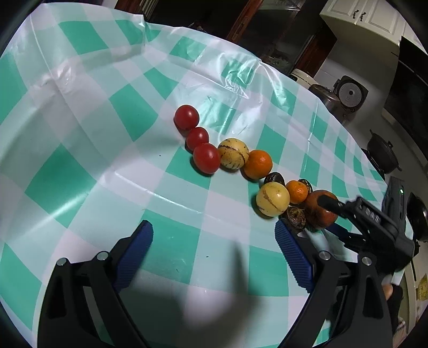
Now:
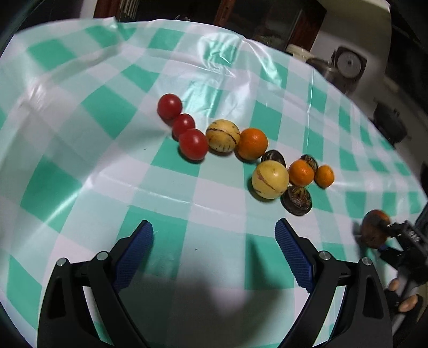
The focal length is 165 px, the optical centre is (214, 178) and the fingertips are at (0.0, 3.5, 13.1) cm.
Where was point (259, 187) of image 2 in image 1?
[263, 205]
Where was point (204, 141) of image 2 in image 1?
[217, 157]
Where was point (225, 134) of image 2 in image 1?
[237, 153]
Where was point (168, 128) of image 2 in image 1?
[182, 138]
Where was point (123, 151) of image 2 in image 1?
[140, 154]
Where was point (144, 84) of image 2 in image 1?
[164, 90]
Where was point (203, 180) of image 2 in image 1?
[213, 193]
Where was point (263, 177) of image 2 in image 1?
[268, 196]
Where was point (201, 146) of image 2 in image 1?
[214, 161]
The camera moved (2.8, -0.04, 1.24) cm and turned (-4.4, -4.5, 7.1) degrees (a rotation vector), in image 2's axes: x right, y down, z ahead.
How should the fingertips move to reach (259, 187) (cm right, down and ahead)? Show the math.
Same point in image 1: (263, 205)
Lens distortion: too large to triangulate
Estimated depth ≈ 18.0 cm
Right of the camera = (x - centre x) × depth / focal length = (259 - 214) × 18.0 / 165 = 4.9 cm
Down from the camera = (y - centre y) × depth / focal length = (187 - 178) × 18.0 / 165 = 1.0 cm
Offset = (right, down, depth) - fingertips = (4.9, 1.0, 18.0) - (0.0, 3.5, 13.1) = (4.9, -2.5, 4.9) cm
Between the fingers? no
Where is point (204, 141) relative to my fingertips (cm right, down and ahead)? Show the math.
Same point in image 1: (217, 157)
Lens distortion: small
Without the rotation = (217, 157) rotated by (4.4, 4.5, -7.1) degrees = (227, 143)
Parallax in x = 227 - 204 = 23 px
Pixels from centre = 227 - 214 = 13 px
Depth = (focal length × move right - pixels from centre × move ahead) / parallax = (165 × 2.8 - 13 × 1.24) / 23 = (462 - 16.12) / 23 = 445.88 / 23 = 19.4 cm
Right of the camera = (x - centre x) × depth / focal length = (204 - 214) × 19.4 / 165 = -1.2 cm
Down from the camera = (y - centre y) × depth / focal length = (141 - 178) × 19.4 / 165 = -4.4 cm
Offset = (right, down, depth) - fingertips = (-1.2, -4.4, 19.4) - (0.0, 3.5, 13.1) = (-1.2, -7.9, 6.3) cm
Between the fingers? no
